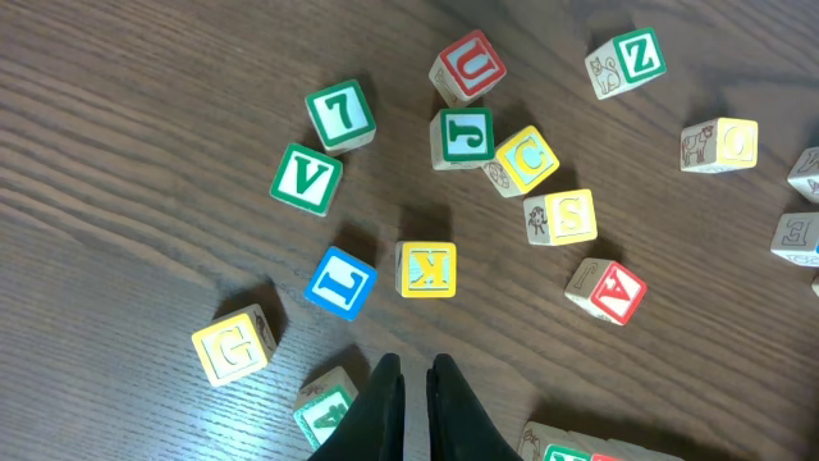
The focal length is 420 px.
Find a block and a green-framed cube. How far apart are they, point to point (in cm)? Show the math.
Block: pixel (234, 345), depth ≈ 21.2 cm
Green-framed cube: pixel (309, 174), depth ≈ 21.8 cm
Difference in the image plane ≈ 9.5 cm
Depth difference = 21.8 - 21.2 = 0.6 cm
Total distance = √(difference in the image plane² + depth difference²) = √(9.5² + 0.6²) = 9.5 cm
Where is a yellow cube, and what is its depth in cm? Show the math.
Position in the image: (425, 258)
Edge pixels: (396, 270), (456, 270)
Size in the image = 456 - 396 = 60 px
Physical size ≈ 3.3 cm
Distance from the camera = focal length · physical size / size in the image = 420 · 3.3 / 60 = 23.1 cm
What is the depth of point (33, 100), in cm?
22.4
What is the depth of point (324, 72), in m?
0.249
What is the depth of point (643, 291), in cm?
24.9
